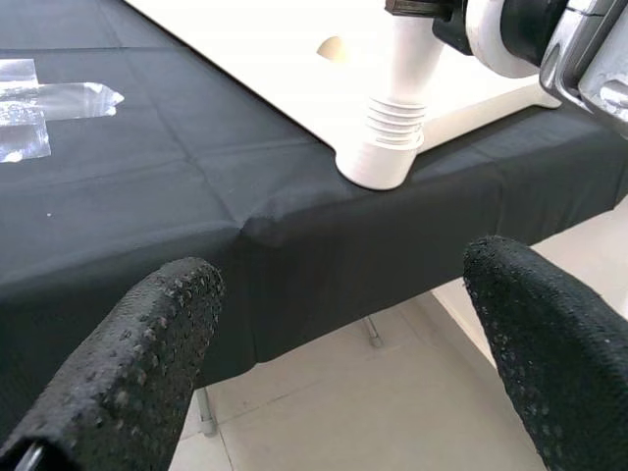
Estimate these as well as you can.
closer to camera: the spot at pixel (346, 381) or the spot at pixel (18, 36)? spot at pixel (18, 36)
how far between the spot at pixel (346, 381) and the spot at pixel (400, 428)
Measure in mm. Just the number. 144
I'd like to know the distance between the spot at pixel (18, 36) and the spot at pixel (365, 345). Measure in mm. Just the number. 837
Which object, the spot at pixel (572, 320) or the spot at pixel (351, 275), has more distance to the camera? spot at pixel (351, 275)
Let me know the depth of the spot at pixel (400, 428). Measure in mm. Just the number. 827
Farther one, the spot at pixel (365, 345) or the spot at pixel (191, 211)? spot at pixel (365, 345)
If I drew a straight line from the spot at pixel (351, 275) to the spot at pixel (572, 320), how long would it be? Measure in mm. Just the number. 211
